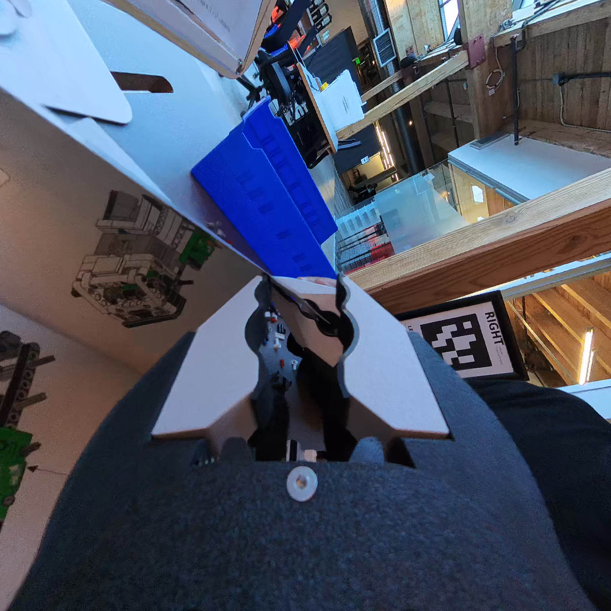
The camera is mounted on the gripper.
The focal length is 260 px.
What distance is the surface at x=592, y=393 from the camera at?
I'd say 156.9 cm.
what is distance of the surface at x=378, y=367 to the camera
Close to 8.0 cm.
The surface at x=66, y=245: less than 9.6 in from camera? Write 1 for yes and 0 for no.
1
